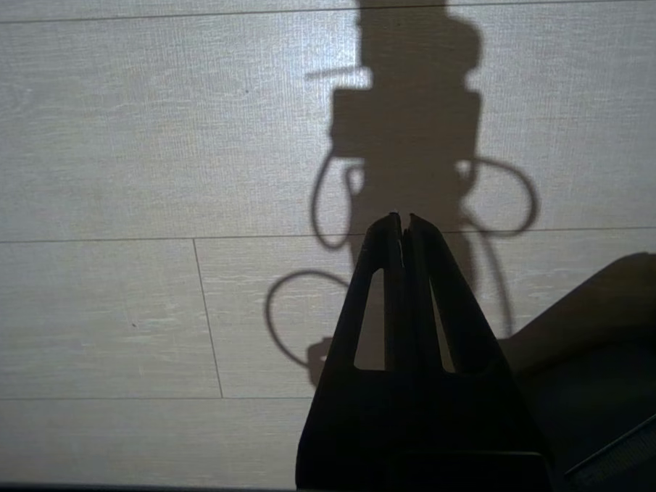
closer to camera: the point at (88, 414) or the point at (486, 30)? -> the point at (486, 30)
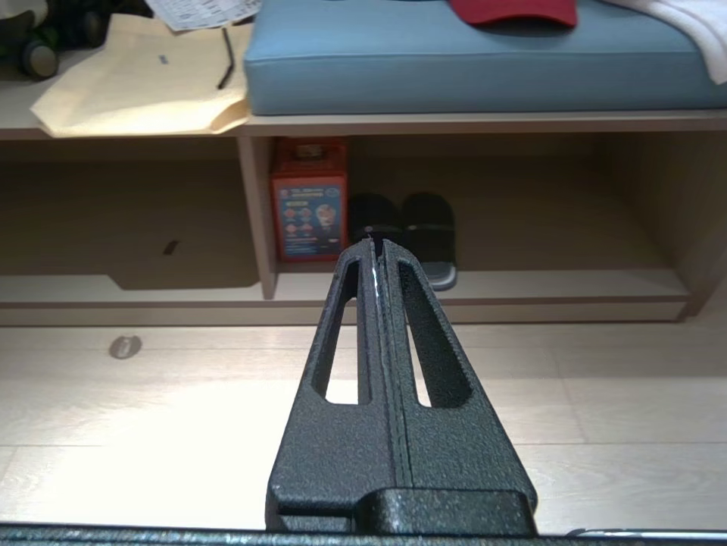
closer to camera: the point at (9, 186) or the point at (722, 73)? -> the point at (722, 73)
